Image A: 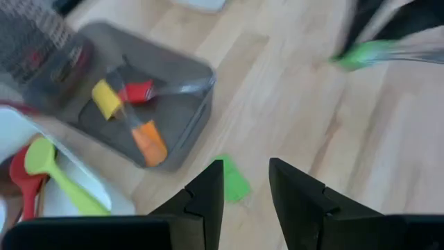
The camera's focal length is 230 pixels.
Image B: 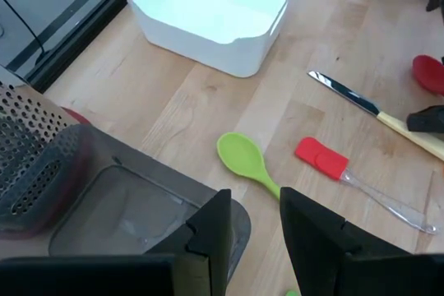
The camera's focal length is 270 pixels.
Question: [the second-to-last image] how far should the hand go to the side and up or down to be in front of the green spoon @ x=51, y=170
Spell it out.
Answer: Left one hundred ninety-eight millimetres, down seventy-one millimetres.

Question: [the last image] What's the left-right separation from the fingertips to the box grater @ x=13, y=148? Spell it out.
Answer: Left one hundred ninety-five millimetres.

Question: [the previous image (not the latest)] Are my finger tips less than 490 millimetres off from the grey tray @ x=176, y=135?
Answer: Yes.

